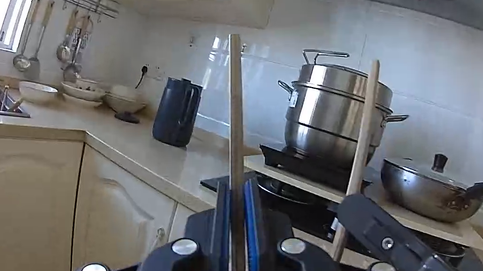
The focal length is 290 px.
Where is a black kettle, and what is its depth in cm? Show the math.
Location: (172, 126)
Edge pixels: (158, 107), (196, 116)
Span in pixels = sqrt((196 - 158)**2 + (116 - 107)**2) = 39 px
Physical span ~ 14.1 cm
Distance from the camera = focal length * physical span / span in pixels = 290 * 14.1 / 39 = 104.8 cm
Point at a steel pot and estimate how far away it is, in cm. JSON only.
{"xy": [424, 191], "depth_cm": 53.0}
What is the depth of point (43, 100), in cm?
95.7
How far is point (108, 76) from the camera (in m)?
1.475
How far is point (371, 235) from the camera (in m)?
0.121
